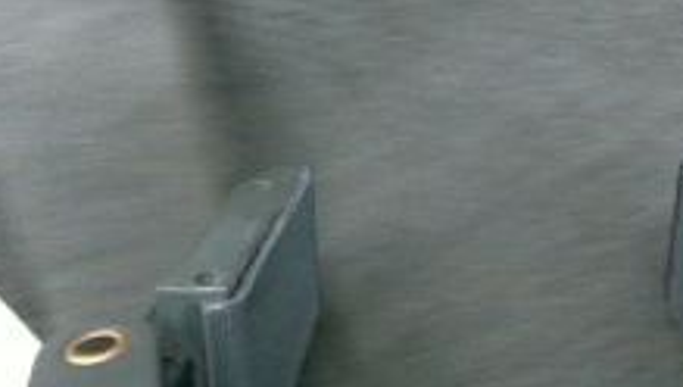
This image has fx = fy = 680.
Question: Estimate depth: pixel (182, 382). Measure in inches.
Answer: Somewhere near 2.8 inches.

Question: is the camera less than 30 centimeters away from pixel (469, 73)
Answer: Yes.

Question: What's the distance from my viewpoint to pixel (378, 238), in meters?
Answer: The depth is 0.152 meters.

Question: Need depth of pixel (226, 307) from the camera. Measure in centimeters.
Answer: It's 7.0 centimeters away.

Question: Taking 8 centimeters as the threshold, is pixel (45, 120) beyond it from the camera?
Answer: Yes.

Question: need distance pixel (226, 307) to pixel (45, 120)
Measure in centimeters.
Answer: I'd say 11.3 centimeters.

